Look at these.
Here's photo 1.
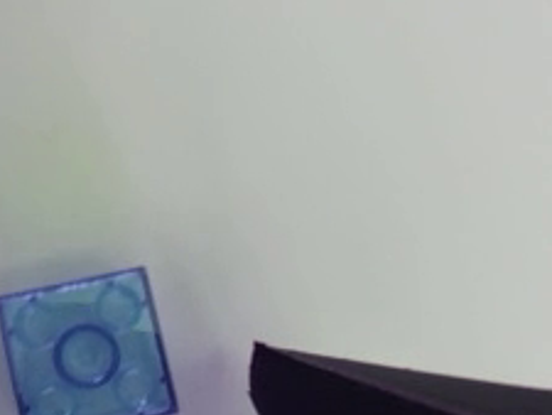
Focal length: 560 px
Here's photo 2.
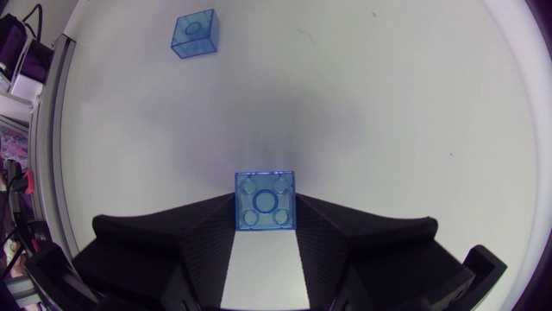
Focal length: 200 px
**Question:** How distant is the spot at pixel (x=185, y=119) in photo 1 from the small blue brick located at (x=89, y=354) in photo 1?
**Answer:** 2.6 inches

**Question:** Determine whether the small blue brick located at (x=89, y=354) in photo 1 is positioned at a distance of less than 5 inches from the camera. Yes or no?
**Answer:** yes

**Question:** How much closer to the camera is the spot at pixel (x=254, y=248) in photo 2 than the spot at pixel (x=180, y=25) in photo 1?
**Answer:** 1.0 inches

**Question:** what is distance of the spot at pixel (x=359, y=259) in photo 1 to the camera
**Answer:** 5.8 inches

